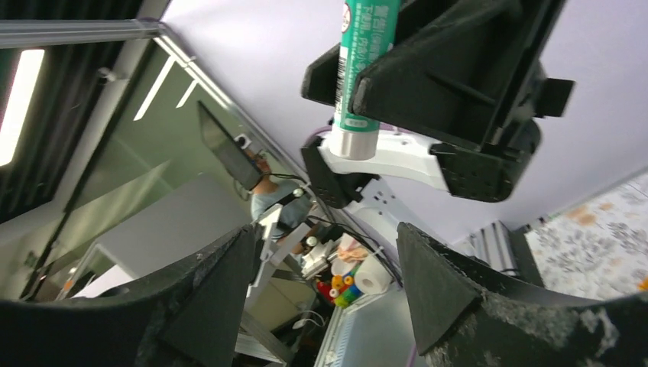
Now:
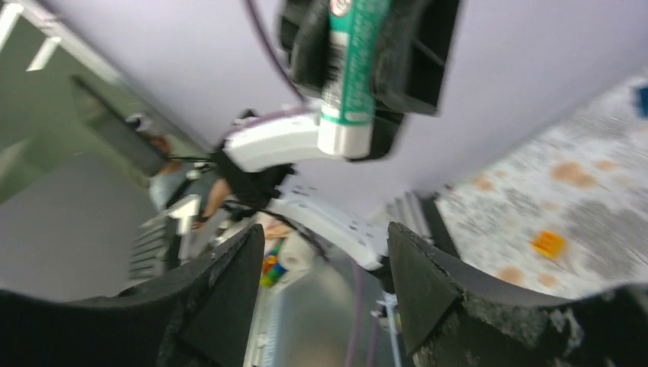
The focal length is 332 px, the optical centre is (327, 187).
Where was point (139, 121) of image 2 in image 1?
[244, 140]
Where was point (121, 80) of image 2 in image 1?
[234, 107]
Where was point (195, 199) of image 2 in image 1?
[279, 208]
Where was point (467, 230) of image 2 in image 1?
[558, 266]
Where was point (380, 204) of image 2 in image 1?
[464, 233]
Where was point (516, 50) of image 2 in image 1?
[630, 68]
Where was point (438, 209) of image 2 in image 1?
[528, 242]
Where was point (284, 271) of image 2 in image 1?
[360, 293]
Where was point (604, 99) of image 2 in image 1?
out of view
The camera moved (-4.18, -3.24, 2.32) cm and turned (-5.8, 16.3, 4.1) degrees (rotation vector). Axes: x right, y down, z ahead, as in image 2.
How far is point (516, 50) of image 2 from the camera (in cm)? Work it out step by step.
Same point in image 1: (630, 68)
Lens distortion: small
With the camera's turn undone = (630, 68) rotated by (5.8, -16.3, -4.1) degrees = (489, 38)
Shift in x = 489 − 516 = -27 px
Pixels from centre = 489 − 327 = 162 px
Depth = (focal length × move right − pixels from centre × move ahead) ÷ shift = (332 × (-4.18) − 162 × 2.32) ÷ (-27) = (-1387.76 − 375.84) ÷ (-27) = -1763.6 ÷ (-27) = 65.3 cm
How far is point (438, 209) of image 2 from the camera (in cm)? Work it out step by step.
Same point in image 1: (528, 242)
Lens distortion: small
With the camera's turn undone = (528, 242) rotated by (5.8, -16.3, -4.1) degrees = (416, 194)
Shift in x = 416 − 438 = -22 px
Pixels from centre = 416 − 327 = 89 px
Depth = (focal length × move right − pixels from centre × move ahead) ÷ shift = (332 × (-4.18) − 89 × 2.32) ÷ (-22) = (-1387.76 − 206.48) ÷ (-22) = -1594.24 ÷ (-22) = 72.5 cm
